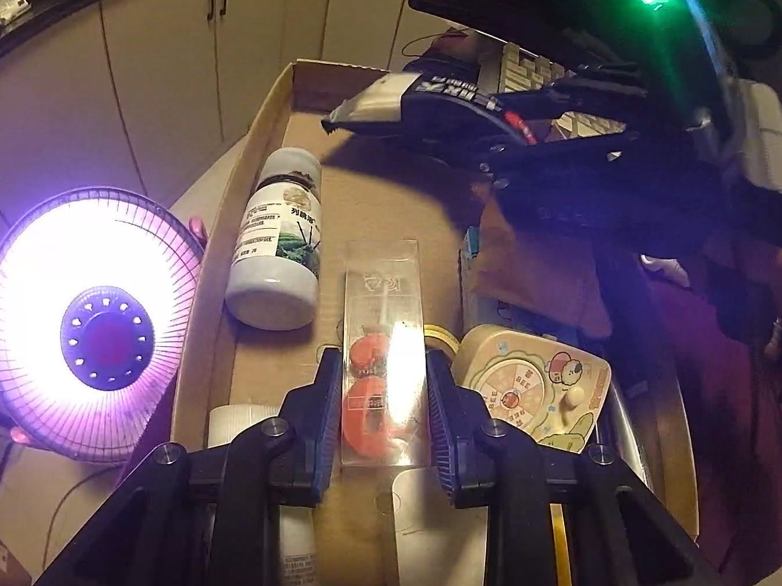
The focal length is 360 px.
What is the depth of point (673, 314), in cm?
20.7
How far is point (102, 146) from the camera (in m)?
0.629
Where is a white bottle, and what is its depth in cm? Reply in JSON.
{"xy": [271, 291], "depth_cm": 11.4}
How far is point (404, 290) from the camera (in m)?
0.132
